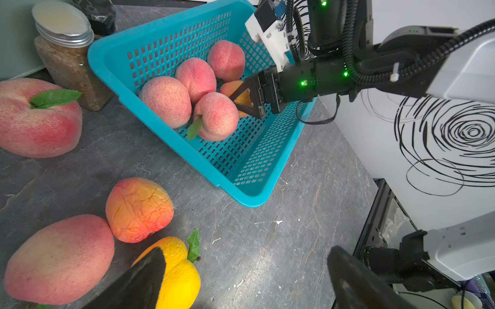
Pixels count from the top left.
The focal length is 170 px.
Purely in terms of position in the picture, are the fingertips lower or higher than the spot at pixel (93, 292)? higher
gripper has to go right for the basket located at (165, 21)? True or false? false
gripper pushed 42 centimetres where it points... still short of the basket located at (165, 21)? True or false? false
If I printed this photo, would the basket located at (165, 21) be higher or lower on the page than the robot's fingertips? higher
